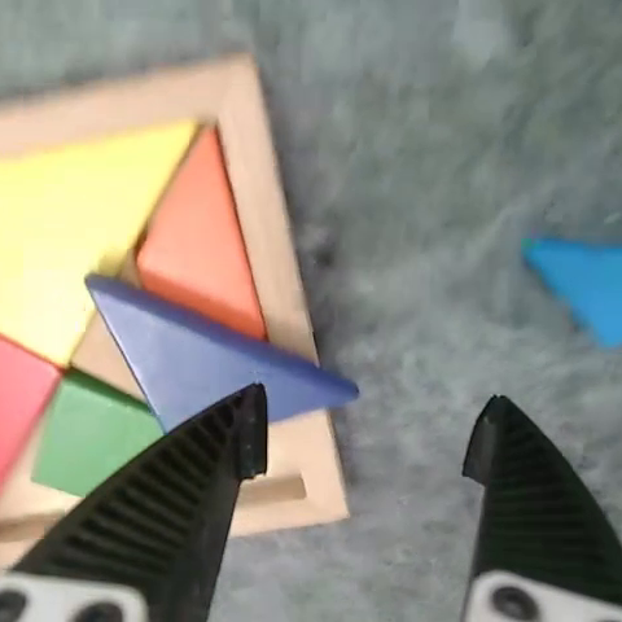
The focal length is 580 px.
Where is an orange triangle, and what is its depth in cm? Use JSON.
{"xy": [195, 241], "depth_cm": 13.3}
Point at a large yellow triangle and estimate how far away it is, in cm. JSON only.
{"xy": [21, 246], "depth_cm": 13.4}
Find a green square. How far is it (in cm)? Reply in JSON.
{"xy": [92, 433], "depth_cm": 15.4}
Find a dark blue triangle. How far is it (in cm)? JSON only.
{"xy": [202, 357], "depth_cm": 13.7}
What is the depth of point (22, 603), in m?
0.070
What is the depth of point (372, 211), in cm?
13.9
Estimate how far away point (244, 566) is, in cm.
18.6
